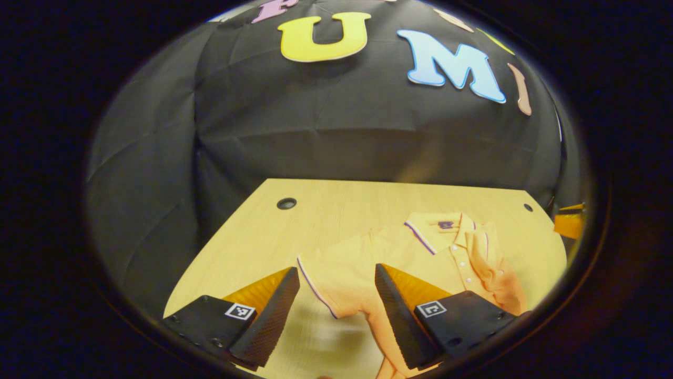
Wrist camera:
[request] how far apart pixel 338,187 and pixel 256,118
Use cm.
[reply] approx 42.5 centimetres
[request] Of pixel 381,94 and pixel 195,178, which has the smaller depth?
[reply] Pixel 381,94 is the nearer one.
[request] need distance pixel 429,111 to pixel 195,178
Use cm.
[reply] I'd say 106.6 centimetres.
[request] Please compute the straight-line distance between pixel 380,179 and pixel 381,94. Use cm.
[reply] It comes to 32.4 centimetres.
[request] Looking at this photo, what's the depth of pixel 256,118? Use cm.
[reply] 52.1 centimetres or so.
